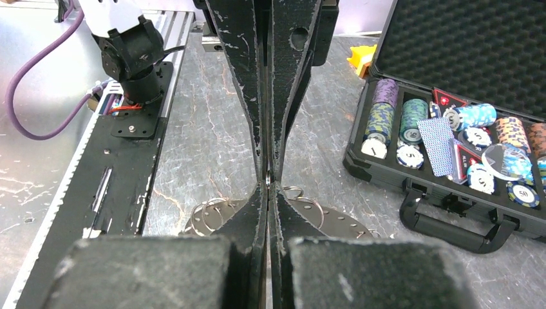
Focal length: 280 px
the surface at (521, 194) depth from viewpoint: 15.0 inches
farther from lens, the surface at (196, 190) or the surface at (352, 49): The surface at (352, 49)
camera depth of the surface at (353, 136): 17.0 inches
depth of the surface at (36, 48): 22.8 inches
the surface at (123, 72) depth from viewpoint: 16.4 inches
